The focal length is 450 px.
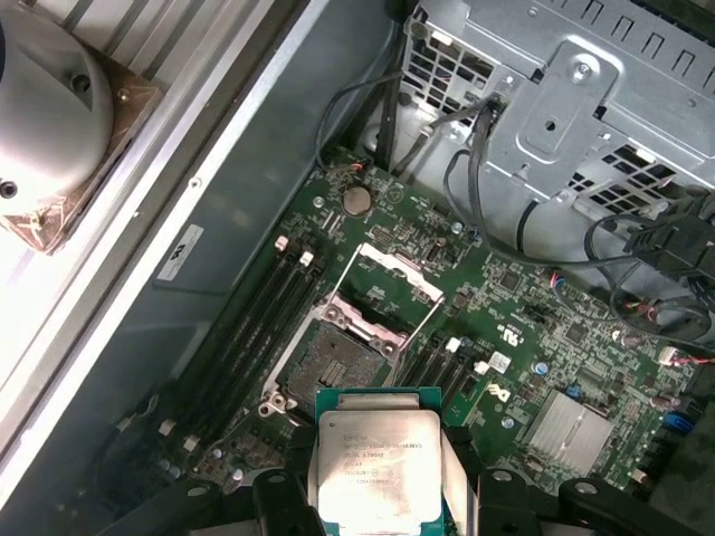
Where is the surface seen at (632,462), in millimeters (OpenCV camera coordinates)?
(192, 131, 303)

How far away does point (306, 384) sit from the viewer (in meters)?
0.310

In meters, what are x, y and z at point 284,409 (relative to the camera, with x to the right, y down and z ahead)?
(-0.049, 0.094, 0.306)

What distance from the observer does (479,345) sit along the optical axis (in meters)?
0.312

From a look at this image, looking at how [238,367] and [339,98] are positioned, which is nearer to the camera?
[339,98]

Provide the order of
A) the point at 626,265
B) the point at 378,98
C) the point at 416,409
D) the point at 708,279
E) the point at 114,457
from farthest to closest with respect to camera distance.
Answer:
the point at 378,98
the point at 626,265
the point at 114,457
the point at 708,279
the point at 416,409

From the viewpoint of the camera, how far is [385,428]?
157 mm

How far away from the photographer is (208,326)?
12.38 inches

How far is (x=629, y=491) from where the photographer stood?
30.1 cm

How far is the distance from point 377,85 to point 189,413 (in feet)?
0.910

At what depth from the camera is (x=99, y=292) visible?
0.168 metres

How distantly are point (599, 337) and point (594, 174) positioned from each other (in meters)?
0.113

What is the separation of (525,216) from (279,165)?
17.9 cm

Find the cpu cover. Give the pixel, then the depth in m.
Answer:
[391,280], 0.316 m

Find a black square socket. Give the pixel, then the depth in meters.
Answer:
[336,362], 0.311 meters

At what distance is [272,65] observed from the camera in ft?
0.569

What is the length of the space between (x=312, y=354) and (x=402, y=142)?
0.174 meters

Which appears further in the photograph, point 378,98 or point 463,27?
point 378,98

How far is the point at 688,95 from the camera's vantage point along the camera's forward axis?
0.237 metres
